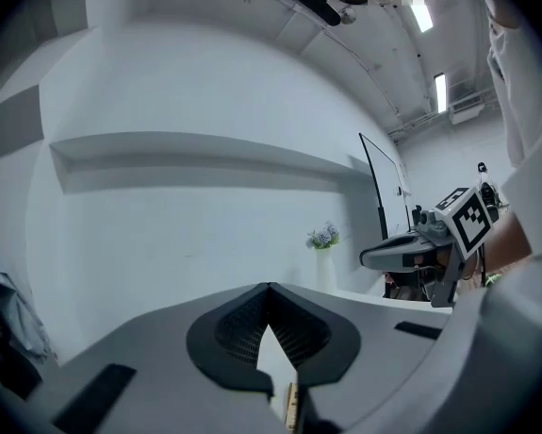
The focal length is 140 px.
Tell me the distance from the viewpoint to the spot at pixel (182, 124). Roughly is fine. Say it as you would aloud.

Forty-two centimetres.

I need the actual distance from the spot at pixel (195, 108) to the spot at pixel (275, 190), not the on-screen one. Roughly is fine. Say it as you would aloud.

Fifty-seven centimetres.

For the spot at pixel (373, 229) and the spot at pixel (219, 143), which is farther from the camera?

The spot at pixel (373, 229).

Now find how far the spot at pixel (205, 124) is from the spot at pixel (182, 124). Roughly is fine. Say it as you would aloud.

Nine centimetres.

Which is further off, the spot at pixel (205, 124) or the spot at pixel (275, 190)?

The spot at pixel (275, 190).

